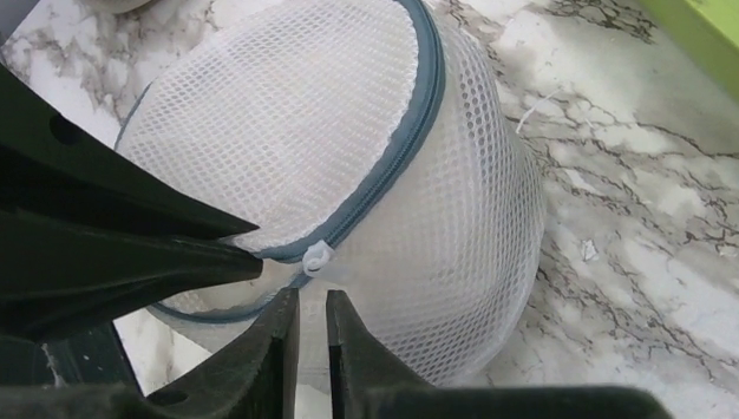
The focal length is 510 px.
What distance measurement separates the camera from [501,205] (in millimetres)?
202

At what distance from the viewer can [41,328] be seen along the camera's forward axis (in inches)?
5.58

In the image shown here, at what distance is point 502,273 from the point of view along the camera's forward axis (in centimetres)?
21.1

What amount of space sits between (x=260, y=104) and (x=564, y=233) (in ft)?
0.539

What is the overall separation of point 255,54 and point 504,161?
4.50 inches

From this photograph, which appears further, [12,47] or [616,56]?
[12,47]

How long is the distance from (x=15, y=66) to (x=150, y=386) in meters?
0.434

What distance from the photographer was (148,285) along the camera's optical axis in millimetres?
152

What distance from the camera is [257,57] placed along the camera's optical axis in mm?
221

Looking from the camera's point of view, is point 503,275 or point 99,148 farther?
point 503,275

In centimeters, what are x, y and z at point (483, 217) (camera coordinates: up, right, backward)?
(-0.3, 4.2, -19.2)

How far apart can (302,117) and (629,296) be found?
173 mm

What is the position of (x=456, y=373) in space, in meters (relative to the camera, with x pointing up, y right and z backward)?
(-0.071, 0.037, -0.221)

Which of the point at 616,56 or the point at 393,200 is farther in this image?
the point at 616,56

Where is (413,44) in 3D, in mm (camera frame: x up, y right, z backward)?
(59, 16, -188)

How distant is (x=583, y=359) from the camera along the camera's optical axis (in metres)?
0.245

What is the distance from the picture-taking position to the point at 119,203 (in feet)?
0.445

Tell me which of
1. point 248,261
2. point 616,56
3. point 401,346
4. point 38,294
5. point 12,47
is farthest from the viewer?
point 12,47

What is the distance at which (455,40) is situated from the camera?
0.667 feet

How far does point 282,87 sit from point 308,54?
17 millimetres

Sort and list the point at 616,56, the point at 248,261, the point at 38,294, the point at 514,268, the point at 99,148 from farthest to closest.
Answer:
the point at 616,56
the point at 514,268
the point at 248,261
the point at 99,148
the point at 38,294

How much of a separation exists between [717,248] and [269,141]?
0.671ft

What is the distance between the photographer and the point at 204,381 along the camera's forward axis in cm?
7.8
